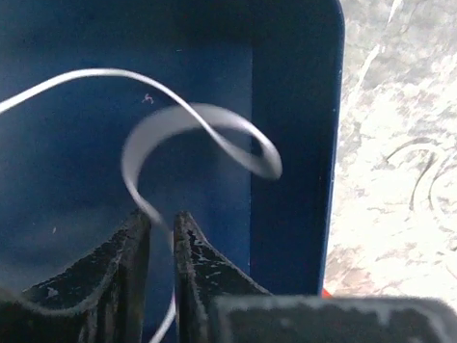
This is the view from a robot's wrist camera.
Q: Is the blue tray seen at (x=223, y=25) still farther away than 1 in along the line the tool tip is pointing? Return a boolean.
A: True
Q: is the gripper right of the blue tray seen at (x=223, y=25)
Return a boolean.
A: False
